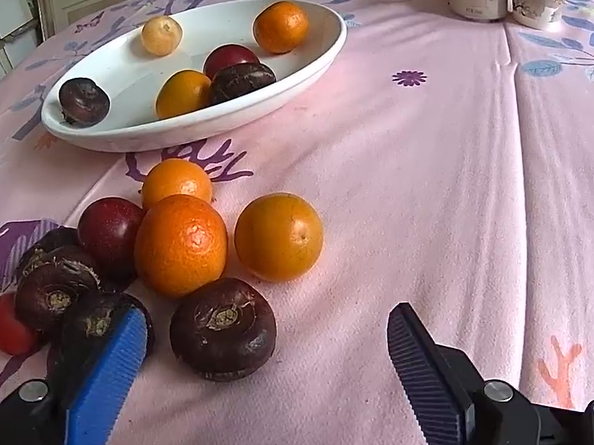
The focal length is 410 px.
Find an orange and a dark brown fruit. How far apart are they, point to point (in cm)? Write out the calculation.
Orange: at (183, 238), depth: about 15.6 cm
Dark brown fruit: at (223, 327), depth: about 14.3 cm
Offset across the image: about 3.6 cm
Depth offset = 15.6 - 14.3 = 1.3 cm
Distance = sqrt(offset across the image^2 + depth offset^2) = sqrt(3.6^2 + 1.3^2) = 3.8 cm
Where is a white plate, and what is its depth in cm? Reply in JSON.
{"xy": [132, 78], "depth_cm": 35.9}
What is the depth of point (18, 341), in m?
0.16
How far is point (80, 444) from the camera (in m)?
0.06
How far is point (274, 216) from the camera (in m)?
0.16
